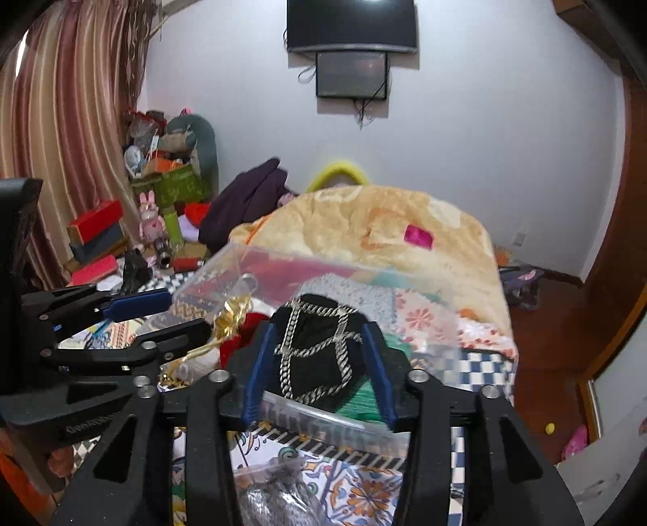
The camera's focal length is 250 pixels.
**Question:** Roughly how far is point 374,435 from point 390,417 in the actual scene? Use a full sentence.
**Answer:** As the crow flies, point 374,435 to point 390,417 is 8.0cm.

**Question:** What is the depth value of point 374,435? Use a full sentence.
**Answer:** In camera coordinates, point 374,435 has a depth of 12.3cm.

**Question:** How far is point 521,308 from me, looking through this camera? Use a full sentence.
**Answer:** In camera coordinates, point 521,308 has a depth of 111.2cm.

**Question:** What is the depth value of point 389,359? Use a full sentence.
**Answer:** Looking through the camera, point 389,359 is about 8.9cm away.

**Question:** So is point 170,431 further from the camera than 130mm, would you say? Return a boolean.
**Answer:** False

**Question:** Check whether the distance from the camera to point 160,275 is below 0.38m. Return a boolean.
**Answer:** False

